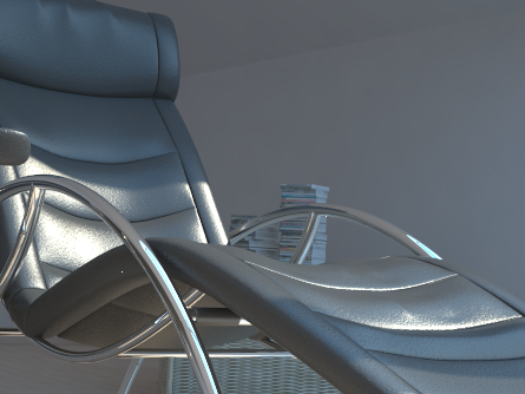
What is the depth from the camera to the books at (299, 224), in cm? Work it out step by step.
Edge pixels: (306, 183), (303, 263)
Real size across the line of sight ≈ 28.7 cm
Apparent size = √((306 - 303)² + (263 - 183)²) = 80 px
Focal length ≈ 1050 px
Distance = focal length × real size / apparent size = 1050 × 28.7 / 80 = 376.7 cm
